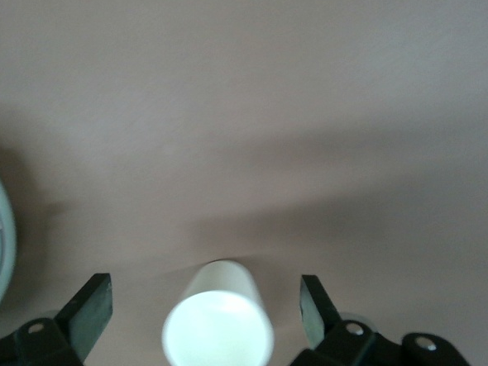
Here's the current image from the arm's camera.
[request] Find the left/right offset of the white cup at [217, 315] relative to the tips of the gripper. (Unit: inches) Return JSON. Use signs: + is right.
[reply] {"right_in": 0.2}
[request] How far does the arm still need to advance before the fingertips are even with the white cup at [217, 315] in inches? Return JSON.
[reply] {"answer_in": 2.3}
